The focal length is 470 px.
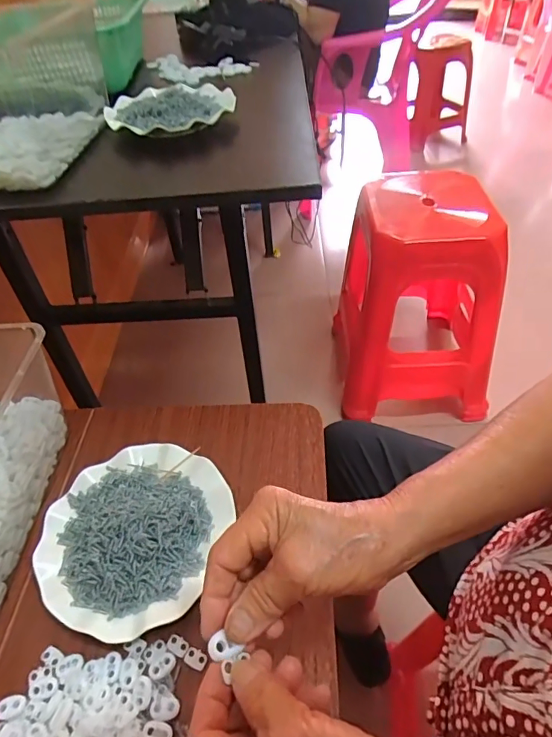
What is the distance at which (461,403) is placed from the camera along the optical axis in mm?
1172

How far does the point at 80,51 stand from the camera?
760 millimetres

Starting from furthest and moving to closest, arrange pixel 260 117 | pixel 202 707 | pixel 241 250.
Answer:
pixel 241 250, pixel 260 117, pixel 202 707

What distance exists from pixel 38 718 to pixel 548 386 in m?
0.450

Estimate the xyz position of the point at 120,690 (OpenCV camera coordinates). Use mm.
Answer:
(-123, 255, 375)

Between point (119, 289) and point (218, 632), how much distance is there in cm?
146.8

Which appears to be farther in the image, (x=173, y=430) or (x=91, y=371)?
(x=91, y=371)

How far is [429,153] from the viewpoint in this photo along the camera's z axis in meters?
2.375

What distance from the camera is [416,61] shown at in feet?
7.436

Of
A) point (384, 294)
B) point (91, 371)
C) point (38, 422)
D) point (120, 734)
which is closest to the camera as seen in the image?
point (120, 734)

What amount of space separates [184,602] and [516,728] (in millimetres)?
261

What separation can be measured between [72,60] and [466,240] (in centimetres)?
75.5

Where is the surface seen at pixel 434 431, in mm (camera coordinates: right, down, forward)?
(398, 158, 1191)

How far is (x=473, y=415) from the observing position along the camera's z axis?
3.903 feet

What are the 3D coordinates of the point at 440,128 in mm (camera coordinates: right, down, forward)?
(847, -1234, 2435)

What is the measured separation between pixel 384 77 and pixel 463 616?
85.25 inches

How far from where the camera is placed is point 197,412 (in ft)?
1.899

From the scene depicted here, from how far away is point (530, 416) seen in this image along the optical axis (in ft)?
1.003

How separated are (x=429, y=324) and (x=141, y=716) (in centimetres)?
132.6

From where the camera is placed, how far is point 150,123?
633 millimetres

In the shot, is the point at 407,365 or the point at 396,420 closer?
the point at 407,365

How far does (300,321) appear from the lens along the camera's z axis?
1.866 metres

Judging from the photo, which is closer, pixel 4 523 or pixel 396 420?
pixel 4 523
